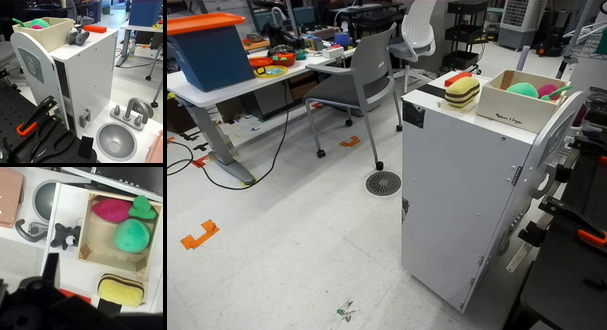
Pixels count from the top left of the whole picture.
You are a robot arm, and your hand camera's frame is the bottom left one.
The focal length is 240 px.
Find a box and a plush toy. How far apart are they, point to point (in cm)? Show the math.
Box: pixel (99, 241), depth ≈ 49.7 cm
Plush toy: pixel (120, 292), depth ≈ 45.7 cm
Gap in the image plane ≈ 10.4 cm
Depth gap = 49.7 - 45.7 = 4.0 cm
Distance = sqrt(gap in the image plane^2 + depth gap^2) = sqrt(10.4^2 + 4.0^2) = 11.1 cm
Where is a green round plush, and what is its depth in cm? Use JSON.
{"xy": [131, 236], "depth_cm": 41.4}
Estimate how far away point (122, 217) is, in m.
0.428
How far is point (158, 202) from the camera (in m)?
0.402
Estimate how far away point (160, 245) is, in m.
0.466
